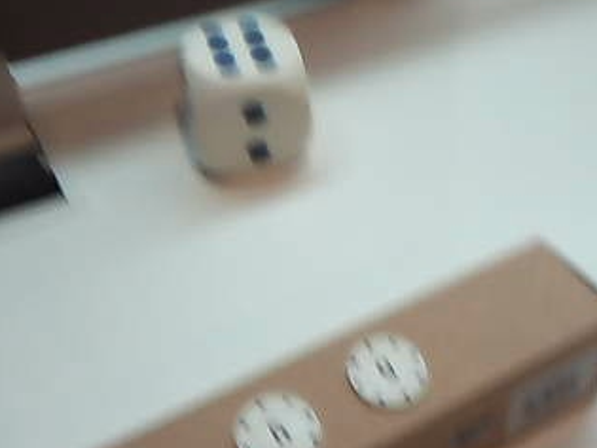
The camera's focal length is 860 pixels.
The large die at (x=245, y=111) is approximately 8.1 centimetres in width.
